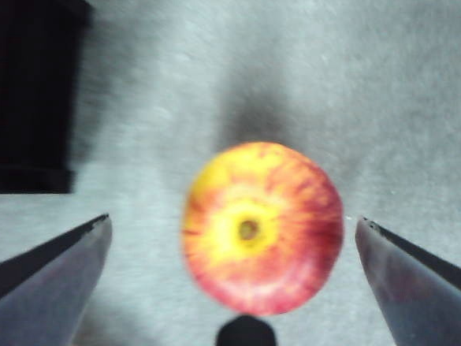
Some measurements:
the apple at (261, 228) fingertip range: 1.7 centimeters.
